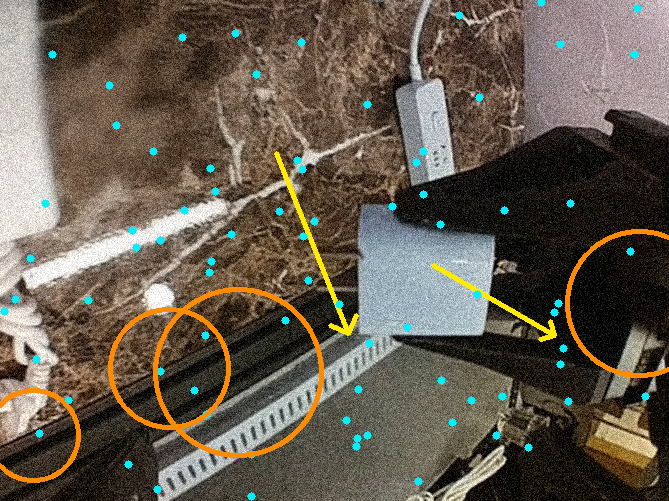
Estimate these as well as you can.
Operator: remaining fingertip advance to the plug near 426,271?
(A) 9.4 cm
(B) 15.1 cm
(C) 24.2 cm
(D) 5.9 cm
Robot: D
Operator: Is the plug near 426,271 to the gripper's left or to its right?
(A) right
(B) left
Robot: A
